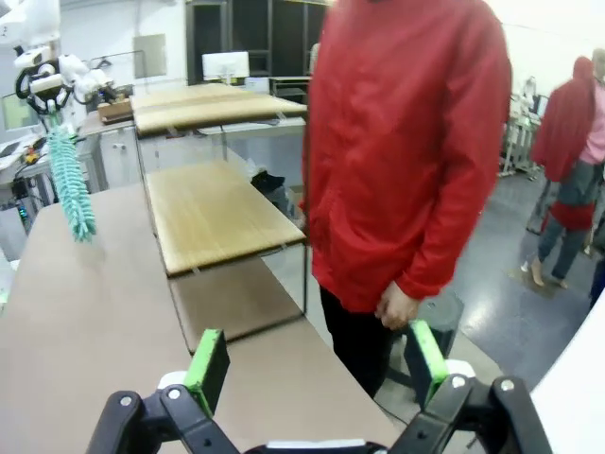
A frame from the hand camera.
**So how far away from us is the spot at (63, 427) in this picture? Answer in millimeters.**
345 mm, roughly.

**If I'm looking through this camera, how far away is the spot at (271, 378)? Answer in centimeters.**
Approximately 46.8 cm.

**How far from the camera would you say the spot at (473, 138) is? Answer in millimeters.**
That's 465 mm.

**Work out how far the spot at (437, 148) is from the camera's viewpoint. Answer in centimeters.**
About 53.1 cm.

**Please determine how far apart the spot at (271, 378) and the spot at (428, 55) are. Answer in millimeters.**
It comes to 543 mm.

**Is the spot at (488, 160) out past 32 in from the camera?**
nope

